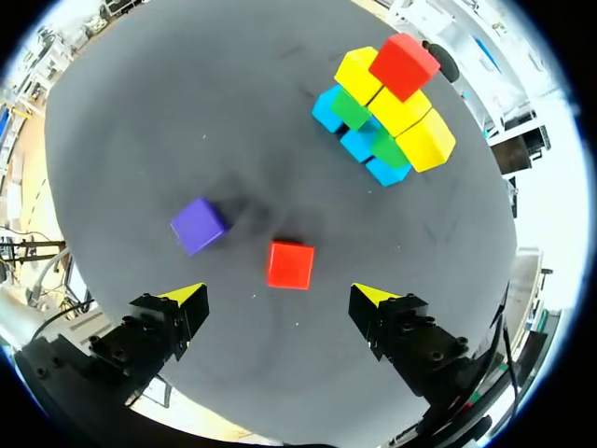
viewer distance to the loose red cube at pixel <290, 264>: 13.1 cm
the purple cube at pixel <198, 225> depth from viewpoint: 12.4 cm
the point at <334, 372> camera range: 16.0 cm
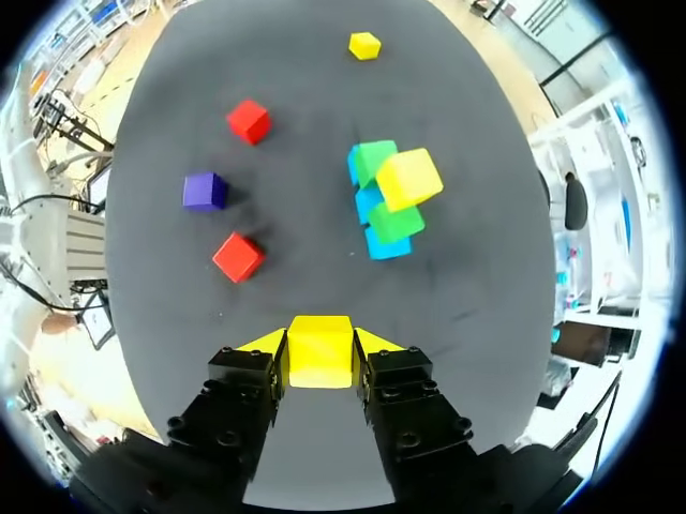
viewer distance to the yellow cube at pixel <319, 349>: 9.4 cm
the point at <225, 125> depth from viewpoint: 20.6 cm
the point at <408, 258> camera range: 21.6 cm
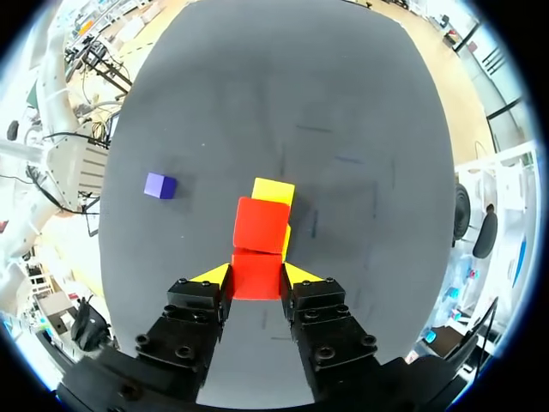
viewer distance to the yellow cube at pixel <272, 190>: 13.3 cm
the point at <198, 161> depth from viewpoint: 23.1 cm
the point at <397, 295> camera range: 19.8 cm
